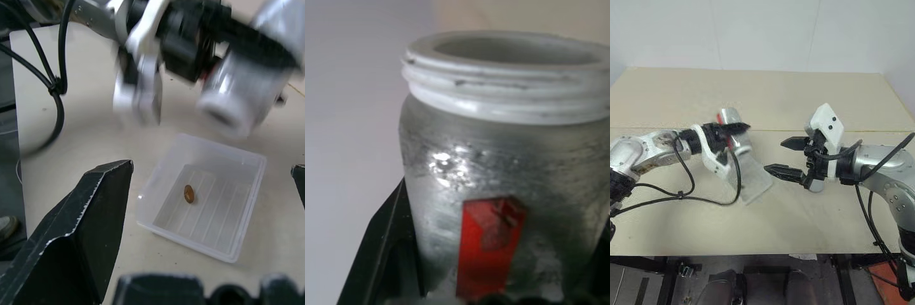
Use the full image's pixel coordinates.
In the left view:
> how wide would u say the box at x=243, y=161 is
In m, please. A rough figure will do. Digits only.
0.12
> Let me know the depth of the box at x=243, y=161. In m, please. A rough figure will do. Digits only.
0.30
